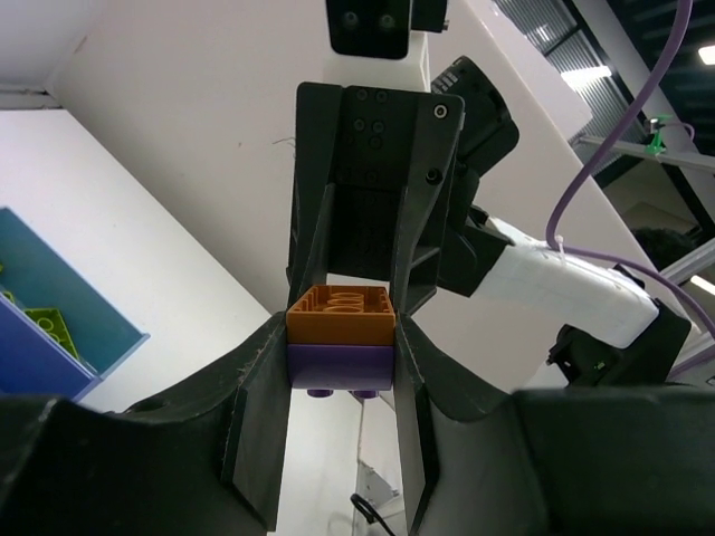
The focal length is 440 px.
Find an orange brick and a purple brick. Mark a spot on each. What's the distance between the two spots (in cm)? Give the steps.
Orange brick: pixel (333, 313), depth ~ 12.8 cm
Purple brick: pixel (318, 367), depth ~ 12.9 cm
Gap across the image ~ 1.7 cm
Depth gap = 12.9 - 12.8 = 0.1 cm
Distance = sqrt(gap across the image**2 + depth gap**2) = sqrt(1.7**2 + 0.1**2) = 1.7 cm
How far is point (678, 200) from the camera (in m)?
3.77
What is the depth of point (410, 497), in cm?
9.4
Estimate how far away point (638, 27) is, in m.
3.53
